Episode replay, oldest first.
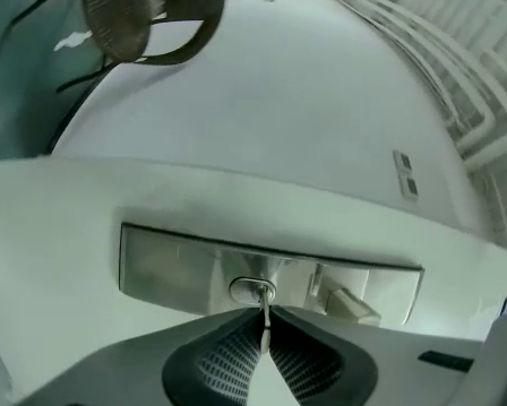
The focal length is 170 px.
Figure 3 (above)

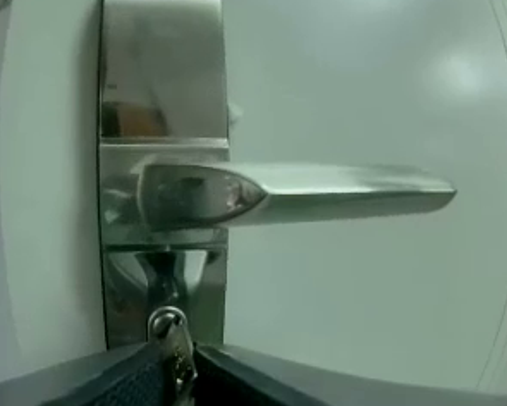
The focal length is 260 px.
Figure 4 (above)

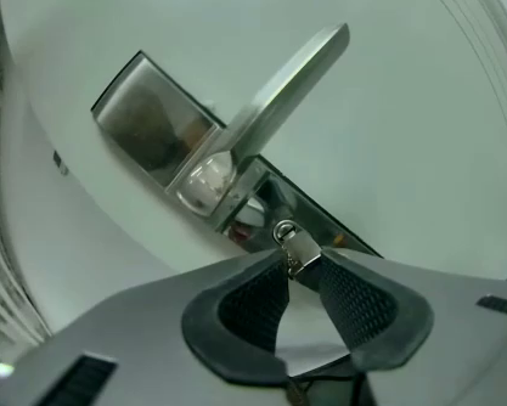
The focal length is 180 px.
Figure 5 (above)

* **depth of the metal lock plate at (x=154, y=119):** 12.4cm.
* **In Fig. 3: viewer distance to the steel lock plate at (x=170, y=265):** 12.8cm.
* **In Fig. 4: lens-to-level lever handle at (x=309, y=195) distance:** 8.0cm.
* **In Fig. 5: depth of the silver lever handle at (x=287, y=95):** 7.9cm.
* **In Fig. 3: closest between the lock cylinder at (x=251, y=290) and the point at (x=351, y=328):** The point at (x=351, y=328).
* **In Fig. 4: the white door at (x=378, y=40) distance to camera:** 18.0cm.
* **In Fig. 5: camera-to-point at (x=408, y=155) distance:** 14.6cm.
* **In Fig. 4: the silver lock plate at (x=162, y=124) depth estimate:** 11.8cm.
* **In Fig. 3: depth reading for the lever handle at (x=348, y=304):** 11.0cm.
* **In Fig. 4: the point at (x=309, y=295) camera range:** 16.4cm.
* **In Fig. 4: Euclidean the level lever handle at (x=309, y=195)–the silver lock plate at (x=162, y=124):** 8.0cm.
